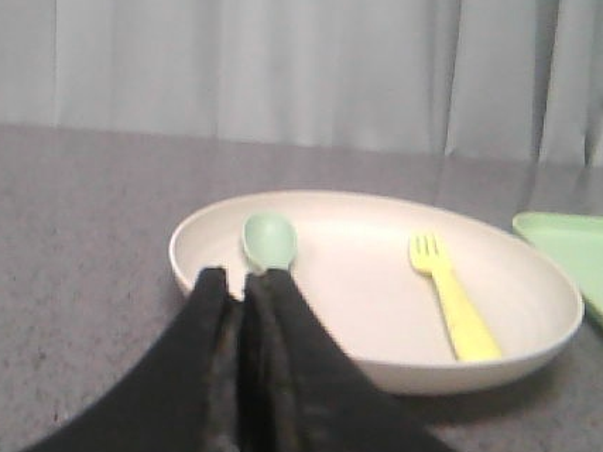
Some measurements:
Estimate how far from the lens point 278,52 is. Maybe 29.4 in.
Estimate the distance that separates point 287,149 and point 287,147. ~0.3 in
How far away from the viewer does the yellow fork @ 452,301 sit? Roughly 15.7 in.
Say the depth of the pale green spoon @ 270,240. Approximately 17.4 in.
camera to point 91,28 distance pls Estimated at 28.5 in.
